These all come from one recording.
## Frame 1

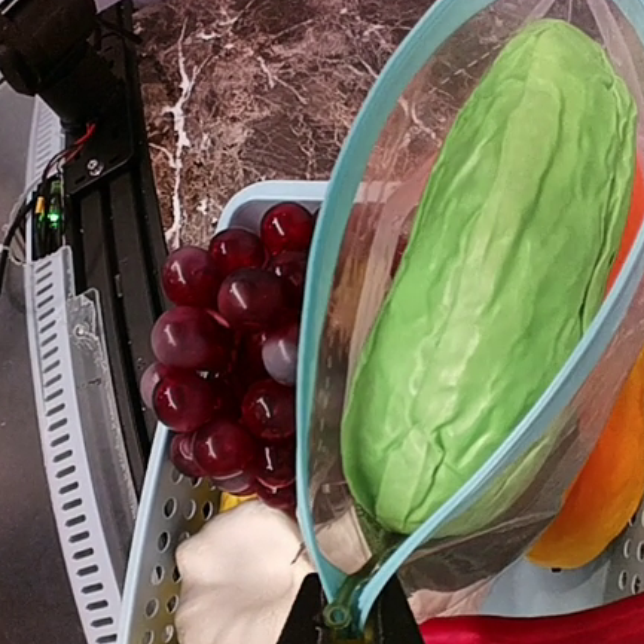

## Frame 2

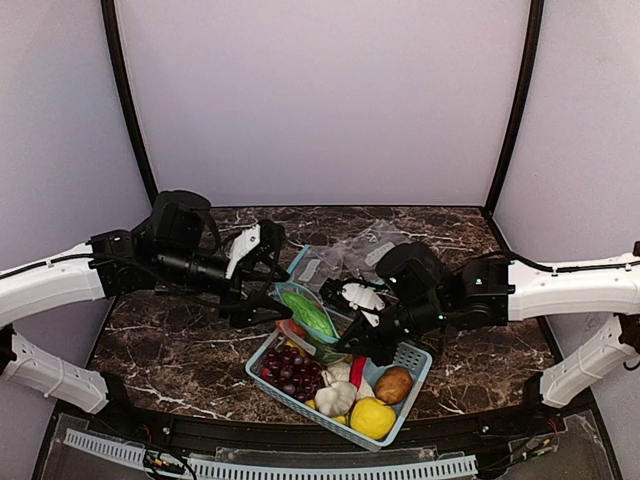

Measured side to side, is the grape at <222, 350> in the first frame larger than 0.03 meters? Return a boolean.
false
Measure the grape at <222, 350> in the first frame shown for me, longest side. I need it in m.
about 0.027 meters
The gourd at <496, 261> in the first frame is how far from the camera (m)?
about 0.079 meters
